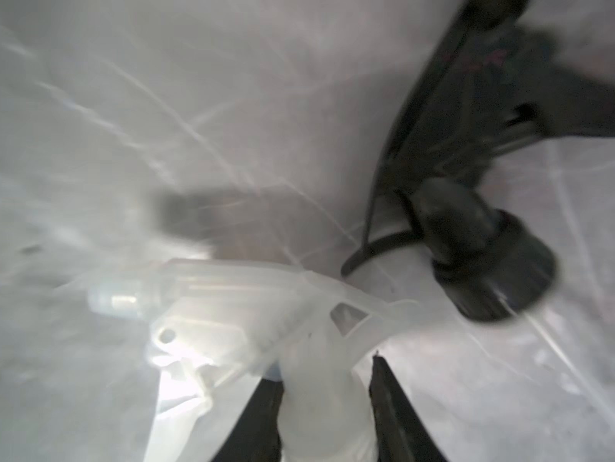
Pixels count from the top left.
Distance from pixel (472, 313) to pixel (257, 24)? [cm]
~10.2cm
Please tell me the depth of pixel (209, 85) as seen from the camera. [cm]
Pixel (209, 85) sits about 7.9cm away.
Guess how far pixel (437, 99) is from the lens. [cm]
About 6.7cm.
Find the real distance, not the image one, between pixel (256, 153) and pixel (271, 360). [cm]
Close to 5.9cm.
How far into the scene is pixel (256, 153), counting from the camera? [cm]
Close to 8.6cm.
